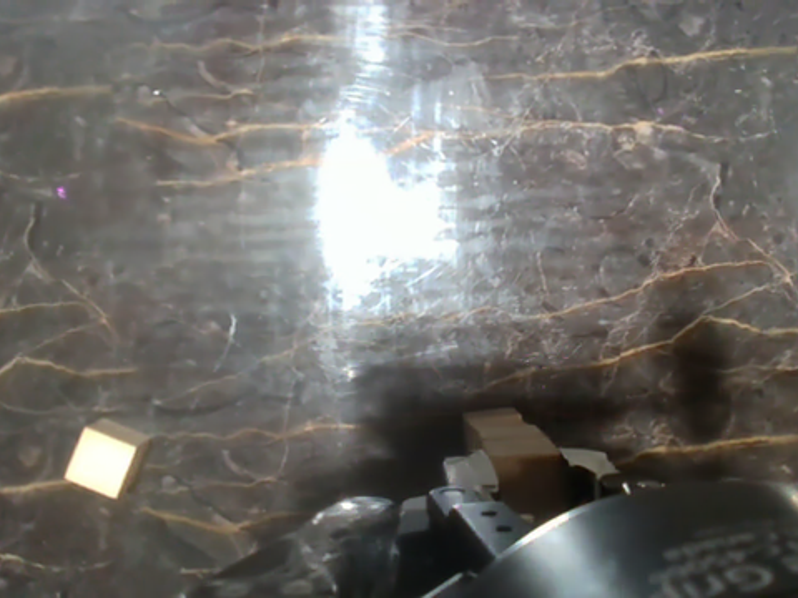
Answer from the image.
the small tan block at <110, 447> observed depth (centimeters) = 26
the small tan block at <110, 447> est. width (centimeters) = 2
